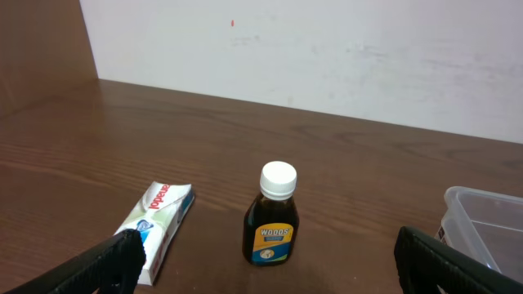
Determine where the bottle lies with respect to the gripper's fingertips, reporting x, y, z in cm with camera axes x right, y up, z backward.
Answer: (0.7, -3.0, -13.6)
